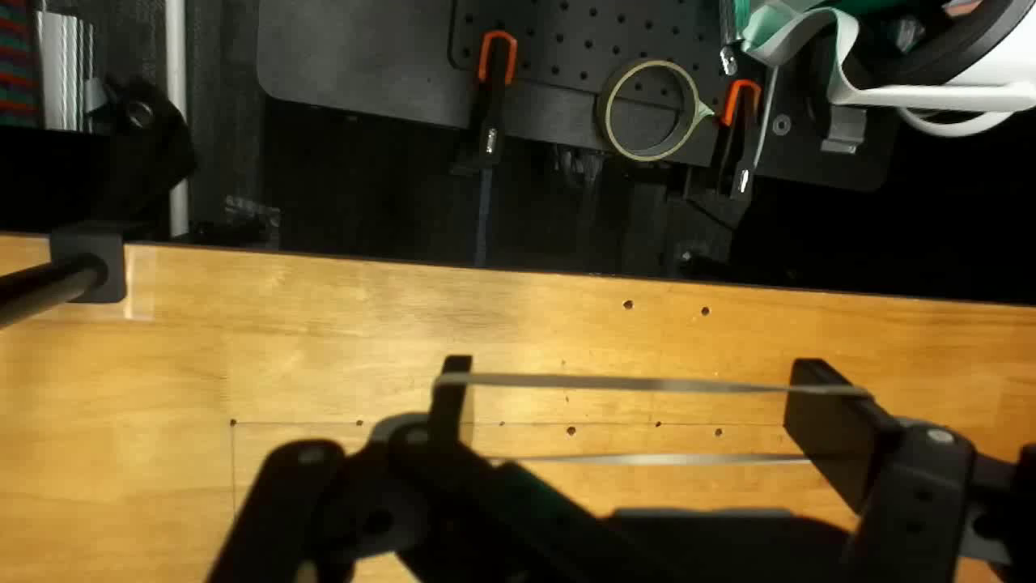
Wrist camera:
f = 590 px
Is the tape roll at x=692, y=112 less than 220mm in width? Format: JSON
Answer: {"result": true}
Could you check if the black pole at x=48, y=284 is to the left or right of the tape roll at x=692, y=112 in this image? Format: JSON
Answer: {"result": "left"}
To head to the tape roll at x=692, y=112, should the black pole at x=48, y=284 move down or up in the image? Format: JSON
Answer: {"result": "up"}
